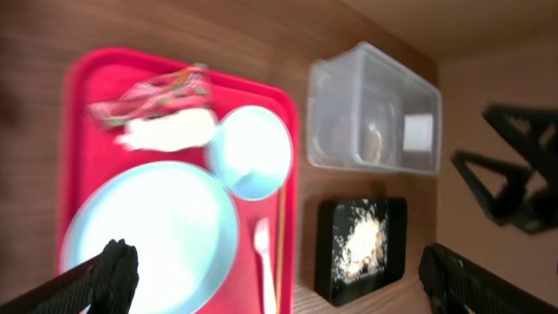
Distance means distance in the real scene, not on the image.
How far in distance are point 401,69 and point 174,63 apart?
38.4cm

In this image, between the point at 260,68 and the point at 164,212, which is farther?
the point at 260,68

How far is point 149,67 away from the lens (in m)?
0.320

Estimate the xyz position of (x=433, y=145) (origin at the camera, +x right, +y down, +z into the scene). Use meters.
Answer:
(0.336, -0.025, 0.619)

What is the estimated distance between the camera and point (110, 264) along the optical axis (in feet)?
0.264

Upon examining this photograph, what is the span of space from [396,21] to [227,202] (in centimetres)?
54.3

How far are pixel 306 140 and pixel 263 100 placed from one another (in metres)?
0.109

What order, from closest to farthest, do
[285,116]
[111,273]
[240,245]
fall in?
[111,273], [240,245], [285,116]

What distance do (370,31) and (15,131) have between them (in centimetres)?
62.3

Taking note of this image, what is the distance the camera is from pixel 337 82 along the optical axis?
456mm

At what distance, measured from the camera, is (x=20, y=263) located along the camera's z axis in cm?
25.6

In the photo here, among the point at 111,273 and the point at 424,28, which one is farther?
the point at 424,28

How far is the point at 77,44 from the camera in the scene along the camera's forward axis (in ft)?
0.929

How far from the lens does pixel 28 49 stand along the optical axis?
26.0cm

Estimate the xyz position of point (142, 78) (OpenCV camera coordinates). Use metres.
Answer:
(-0.152, -0.088, 0.319)

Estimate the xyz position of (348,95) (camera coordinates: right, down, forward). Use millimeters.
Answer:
(104, -91, 429)

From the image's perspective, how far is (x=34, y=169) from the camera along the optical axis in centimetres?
26.2

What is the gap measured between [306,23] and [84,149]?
390 millimetres

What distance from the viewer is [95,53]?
28.0 cm

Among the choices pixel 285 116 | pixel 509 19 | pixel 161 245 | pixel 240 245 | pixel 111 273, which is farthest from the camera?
pixel 509 19

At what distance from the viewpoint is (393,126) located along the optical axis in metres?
0.679

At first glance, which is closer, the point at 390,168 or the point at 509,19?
the point at 390,168

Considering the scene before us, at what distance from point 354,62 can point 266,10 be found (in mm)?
156
